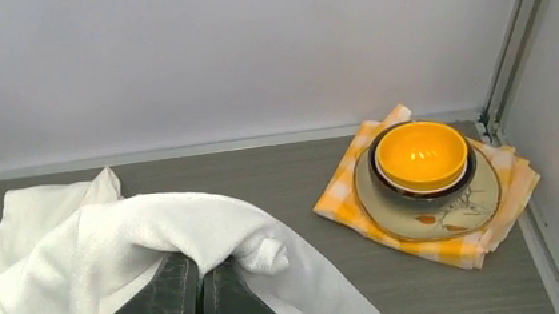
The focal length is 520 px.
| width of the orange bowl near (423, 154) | 4.4 in |
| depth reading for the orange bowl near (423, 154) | 27.8 in |
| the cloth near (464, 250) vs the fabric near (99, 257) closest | the fabric |
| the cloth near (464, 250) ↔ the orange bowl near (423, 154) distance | 5.4 in |
